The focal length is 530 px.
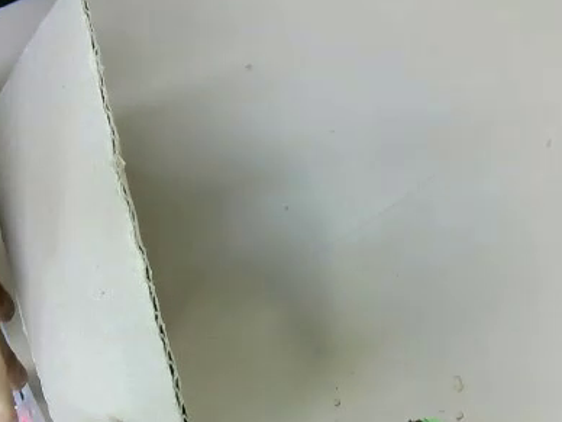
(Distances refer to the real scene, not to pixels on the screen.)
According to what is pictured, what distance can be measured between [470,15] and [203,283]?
0.227m

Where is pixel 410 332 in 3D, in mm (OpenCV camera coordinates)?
(75, 68, 292)

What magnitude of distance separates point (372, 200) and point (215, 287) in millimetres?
103

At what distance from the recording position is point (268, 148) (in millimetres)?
301

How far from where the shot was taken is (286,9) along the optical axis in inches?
11.86

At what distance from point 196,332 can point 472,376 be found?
16.7 cm

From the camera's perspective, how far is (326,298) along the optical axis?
11.69 inches

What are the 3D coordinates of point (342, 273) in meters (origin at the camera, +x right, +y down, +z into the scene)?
(0.035, 0.035, 0.296)

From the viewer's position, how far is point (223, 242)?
302 mm

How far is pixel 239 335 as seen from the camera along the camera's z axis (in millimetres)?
301

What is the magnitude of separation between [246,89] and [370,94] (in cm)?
7.0

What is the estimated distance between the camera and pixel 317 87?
299 millimetres

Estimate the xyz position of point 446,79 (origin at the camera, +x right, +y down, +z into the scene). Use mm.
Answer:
(97, -78, 293)

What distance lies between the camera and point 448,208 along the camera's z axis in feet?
0.956

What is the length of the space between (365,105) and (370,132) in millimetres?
16

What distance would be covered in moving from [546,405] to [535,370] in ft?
0.083

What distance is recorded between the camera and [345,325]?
0.970ft

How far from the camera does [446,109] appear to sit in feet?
0.960
